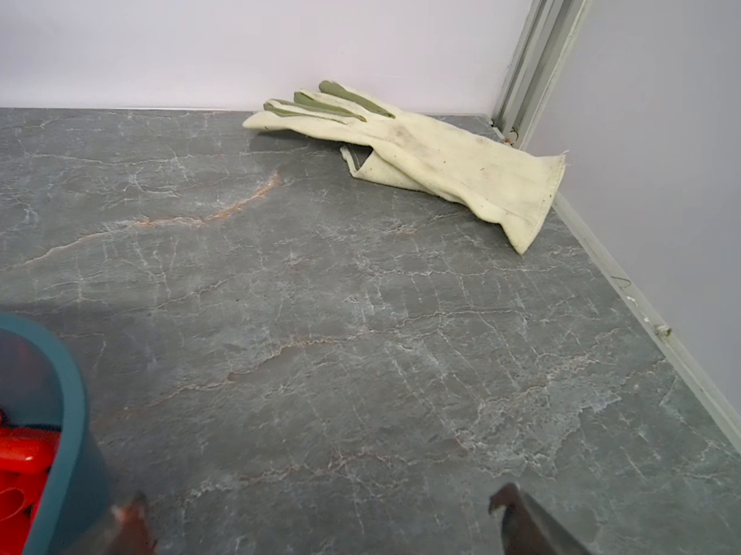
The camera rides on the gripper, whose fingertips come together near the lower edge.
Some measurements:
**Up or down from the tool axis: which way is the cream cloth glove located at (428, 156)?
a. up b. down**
a

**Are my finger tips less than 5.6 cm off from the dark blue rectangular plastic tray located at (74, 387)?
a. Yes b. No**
b

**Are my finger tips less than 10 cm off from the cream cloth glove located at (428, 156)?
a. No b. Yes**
a

